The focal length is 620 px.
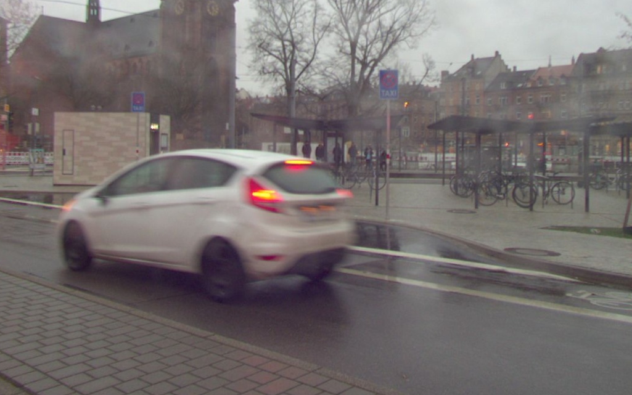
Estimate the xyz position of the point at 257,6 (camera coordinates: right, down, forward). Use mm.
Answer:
(-6177, -19672, 63467)

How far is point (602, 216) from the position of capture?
1625 cm

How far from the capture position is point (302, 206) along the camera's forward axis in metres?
5.55

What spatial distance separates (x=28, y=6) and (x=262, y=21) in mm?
25831

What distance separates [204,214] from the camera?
234 inches

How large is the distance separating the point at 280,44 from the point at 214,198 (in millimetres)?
60728

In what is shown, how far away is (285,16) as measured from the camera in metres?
67.8

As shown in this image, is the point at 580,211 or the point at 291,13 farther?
the point at 291,13

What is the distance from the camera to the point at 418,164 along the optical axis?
48710mm

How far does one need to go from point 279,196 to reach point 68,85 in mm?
76169

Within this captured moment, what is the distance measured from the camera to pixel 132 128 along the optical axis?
2304 centimetres

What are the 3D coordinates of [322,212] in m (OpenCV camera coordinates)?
(0.05, 0.13, 5.60)

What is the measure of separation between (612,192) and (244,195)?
72.7 ft

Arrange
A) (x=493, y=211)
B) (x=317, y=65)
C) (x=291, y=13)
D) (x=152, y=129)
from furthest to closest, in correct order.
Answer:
(x=291, y=13) → (x=317, y=65) → (x=152, y=129) → (x=493, y=211)

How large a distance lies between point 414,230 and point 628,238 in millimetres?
3984

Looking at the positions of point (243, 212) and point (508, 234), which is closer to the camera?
point (243, 212)

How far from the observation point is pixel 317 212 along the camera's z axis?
5.55m

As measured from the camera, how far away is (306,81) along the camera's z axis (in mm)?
62236

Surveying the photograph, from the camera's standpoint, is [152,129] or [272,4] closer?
[152,129]

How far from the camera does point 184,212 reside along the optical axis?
20.1ft

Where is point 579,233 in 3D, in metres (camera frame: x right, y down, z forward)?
(5.42, 0.69, 12.87)

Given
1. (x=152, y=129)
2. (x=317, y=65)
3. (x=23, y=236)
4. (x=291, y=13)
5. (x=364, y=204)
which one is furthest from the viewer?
(x=291, y=13)

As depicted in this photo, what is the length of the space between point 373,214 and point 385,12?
58.6m
